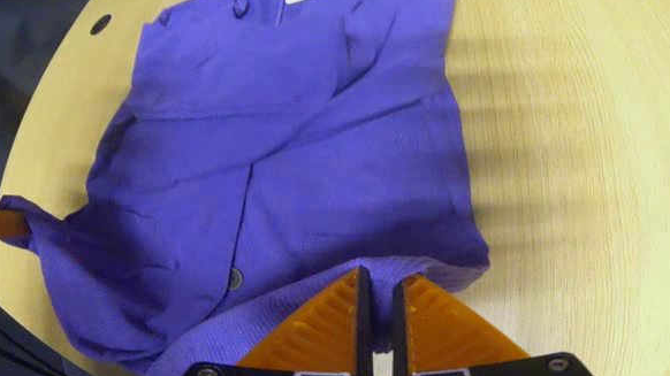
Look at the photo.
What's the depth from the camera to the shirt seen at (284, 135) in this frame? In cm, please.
30.5 cm
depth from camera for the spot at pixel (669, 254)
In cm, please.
20.2 cm
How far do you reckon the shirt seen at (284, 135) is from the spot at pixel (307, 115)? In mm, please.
28 mm
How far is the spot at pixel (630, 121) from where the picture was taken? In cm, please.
24.3 cm
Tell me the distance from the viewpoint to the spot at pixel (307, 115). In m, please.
0.309 m
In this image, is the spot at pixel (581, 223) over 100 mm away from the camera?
yes
